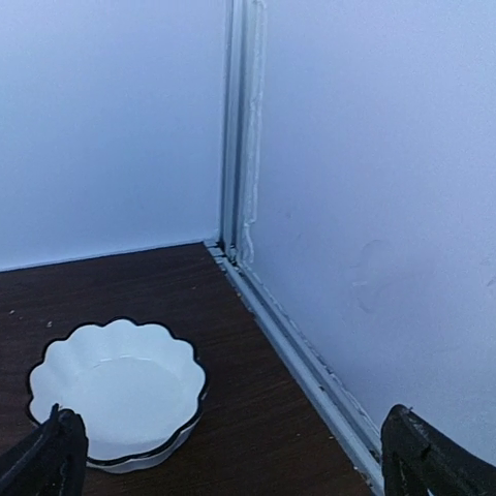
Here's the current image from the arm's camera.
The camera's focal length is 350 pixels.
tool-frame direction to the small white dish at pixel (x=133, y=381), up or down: down
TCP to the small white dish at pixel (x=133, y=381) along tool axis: 6 inches
